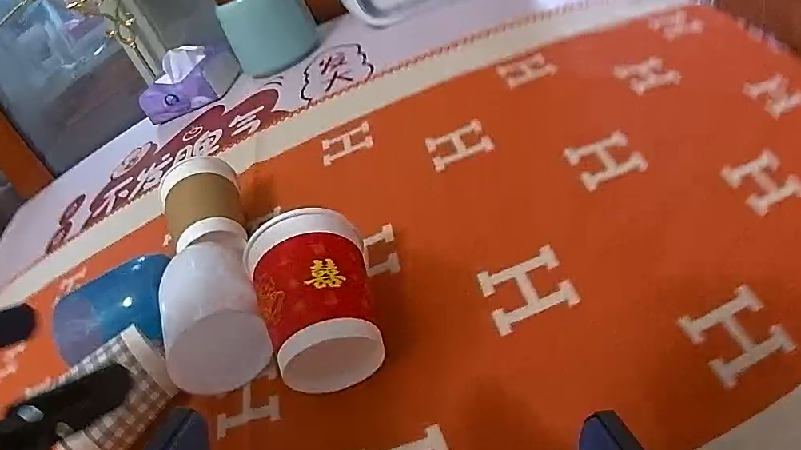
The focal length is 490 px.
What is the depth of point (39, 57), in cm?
64.3
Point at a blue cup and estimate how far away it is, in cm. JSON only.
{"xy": [105, 309], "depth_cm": 30.5}
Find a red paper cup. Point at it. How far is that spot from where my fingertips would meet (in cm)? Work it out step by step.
Where the fingertips would meet: pixel (396, 419), depth ≈ 12.9 cm
Red paper cup: pixel (315, 297), depth ≈ 23.3 cm
Ahead = object depth - fingertip depth = 23.3 - 12.9 = 10.4 cm
Right of the fingertips ≈ -3.8 cm
Down from the fingertips ≈ -3.0 cm
Total distance = √(ahead² + right² + down²) = √(10.4² + (-3.8)² + (-3.0)²) = 11.5 cm
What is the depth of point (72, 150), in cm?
79.3
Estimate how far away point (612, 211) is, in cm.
27.0
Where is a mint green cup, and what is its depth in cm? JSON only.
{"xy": [267, 25], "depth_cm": 57.0}
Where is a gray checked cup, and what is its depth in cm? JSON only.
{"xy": [117, 401], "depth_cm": 15.6}
